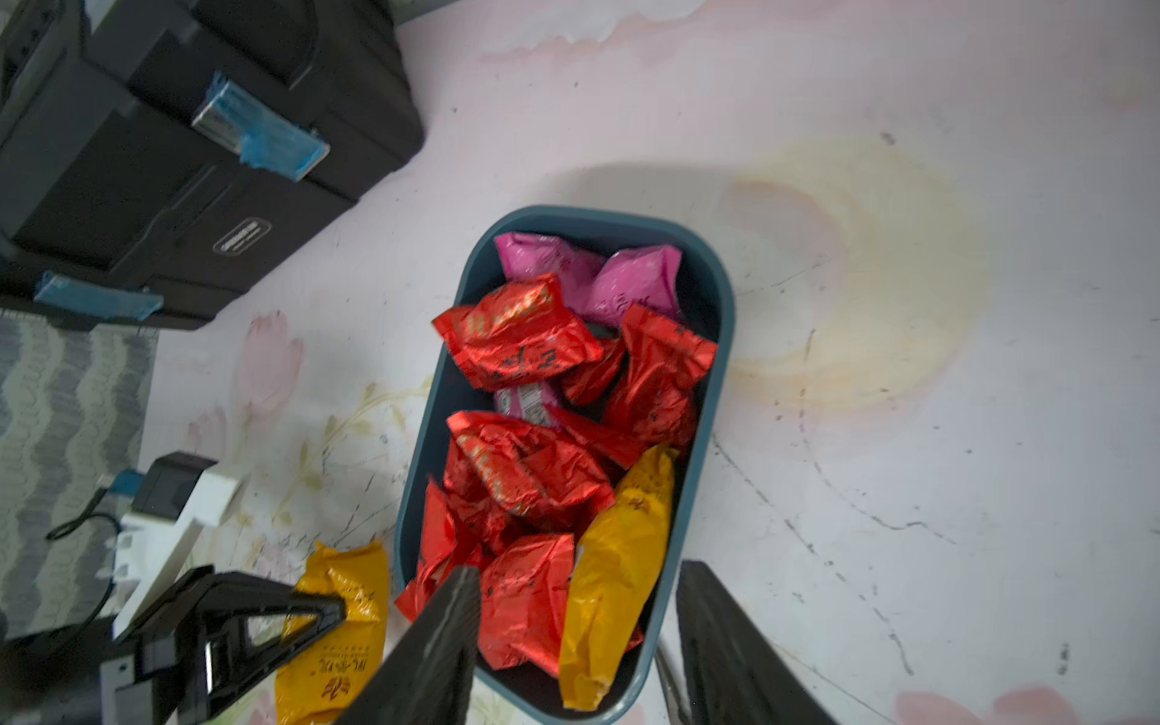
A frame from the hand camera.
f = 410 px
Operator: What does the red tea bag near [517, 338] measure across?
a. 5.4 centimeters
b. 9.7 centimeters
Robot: a.
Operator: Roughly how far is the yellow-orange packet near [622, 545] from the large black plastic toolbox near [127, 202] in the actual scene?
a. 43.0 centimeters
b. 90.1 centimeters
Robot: a.
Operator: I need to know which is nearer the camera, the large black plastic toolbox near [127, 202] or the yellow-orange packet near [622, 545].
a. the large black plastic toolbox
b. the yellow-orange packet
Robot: b.
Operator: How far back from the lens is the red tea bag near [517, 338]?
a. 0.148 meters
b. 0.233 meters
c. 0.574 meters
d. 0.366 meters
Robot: b.
